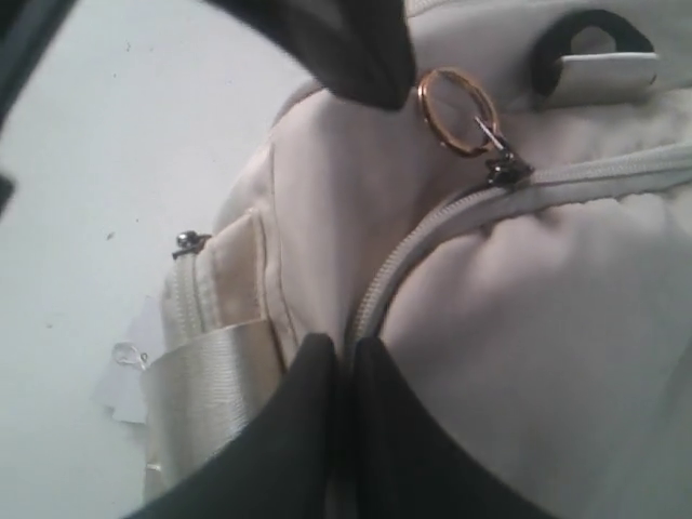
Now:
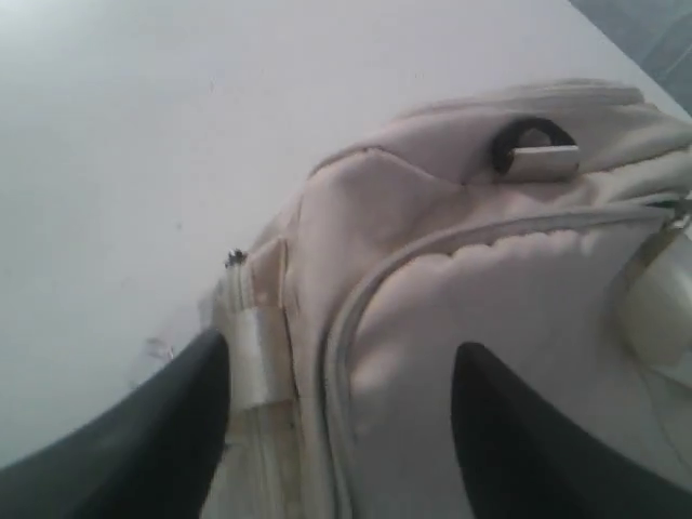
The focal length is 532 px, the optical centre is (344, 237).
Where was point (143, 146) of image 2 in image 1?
[59, 138]
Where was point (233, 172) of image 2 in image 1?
[177, 154]
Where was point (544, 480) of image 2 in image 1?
on the gripper
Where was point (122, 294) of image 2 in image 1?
[52, 331]
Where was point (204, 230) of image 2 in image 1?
[149, 233]
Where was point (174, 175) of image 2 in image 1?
[103, 169]
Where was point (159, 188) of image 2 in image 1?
[85, 188]
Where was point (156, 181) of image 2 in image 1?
[80, 179]
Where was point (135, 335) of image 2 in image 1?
[74, 382]
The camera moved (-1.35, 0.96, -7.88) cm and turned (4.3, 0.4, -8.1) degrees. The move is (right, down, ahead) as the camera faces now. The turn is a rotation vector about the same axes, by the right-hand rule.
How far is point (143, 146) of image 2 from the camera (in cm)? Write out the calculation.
Same point in image 1: (59, 138)
Lens distortion: small
Corrected for the turn = (59, 138) rotated by (-4.3, -0.4, 8.1) degrees = (72, 140)
Shift in x = 72 - 143 = -71 px
Pixels from centre = 72 - 344 = -272 px
Depth = (focal length × move right - pixels from centre × move ahead) / shift = (532 × (-1.35) - (-272) × (-7.88)) / (-71) = (-718.2 - 2143.36) / (-71) = -2861.56 / (-71) = 40.3 cm
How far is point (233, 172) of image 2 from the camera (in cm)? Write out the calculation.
Same point in image 1: (177, 154)
Lens distortion: small
Corrected for the turn = (177, 154) rotated by (-4.3, -0.4, 8.1) degrees = (185, 172)
Shift in x = 185 - 233 = -48 px
Pixels from centre = 185 - 344 = -159 px
Depth = (focal length × move right - pixels from centre × move ahead) / shift = (532 × (-1.35) - (-159) × (-7.88)) / (-48) = (-718.2 - 1252.92) / (-48) = -1971.12 / (-48) = 41.1 cm
